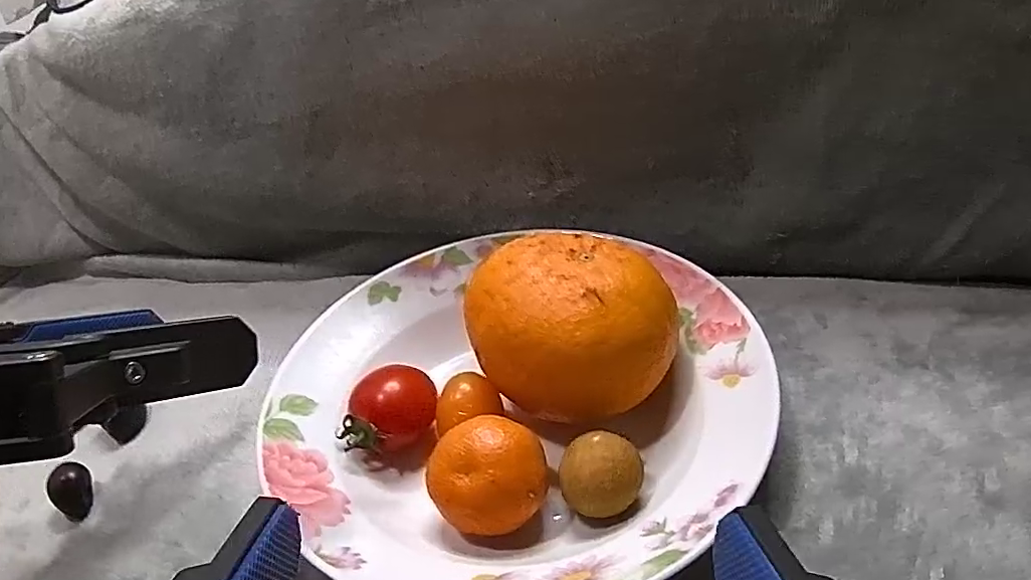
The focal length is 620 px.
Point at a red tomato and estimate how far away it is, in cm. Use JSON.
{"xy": [394, 402], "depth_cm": 21.4}
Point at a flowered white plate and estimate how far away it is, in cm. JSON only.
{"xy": [706, 433], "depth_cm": 19.3}
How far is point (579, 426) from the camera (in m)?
0.22
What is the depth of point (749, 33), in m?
0.21
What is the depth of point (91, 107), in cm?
29.3
